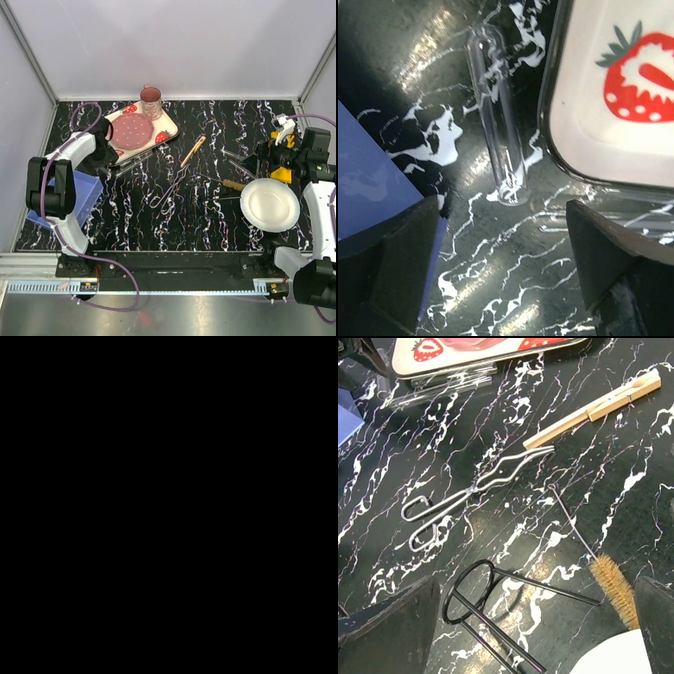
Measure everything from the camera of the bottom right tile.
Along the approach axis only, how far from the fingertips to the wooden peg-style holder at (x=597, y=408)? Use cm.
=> About 29.5 centimetres.
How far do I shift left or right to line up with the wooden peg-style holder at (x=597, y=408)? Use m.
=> Right: 0.071 metres.
